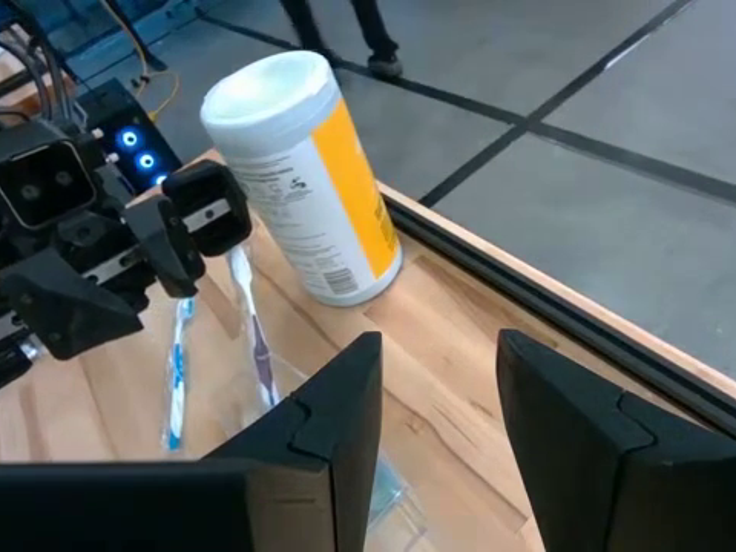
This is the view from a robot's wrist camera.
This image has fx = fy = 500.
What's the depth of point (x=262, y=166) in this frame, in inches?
14.8 in.
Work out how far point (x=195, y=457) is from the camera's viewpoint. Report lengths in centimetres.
44.1 cm.
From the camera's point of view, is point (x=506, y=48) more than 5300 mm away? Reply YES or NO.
NO.
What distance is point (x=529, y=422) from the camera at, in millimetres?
90 mm.
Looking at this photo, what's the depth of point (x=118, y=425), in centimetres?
49.2 cm.
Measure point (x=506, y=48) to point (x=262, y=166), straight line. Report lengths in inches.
95.7 in.
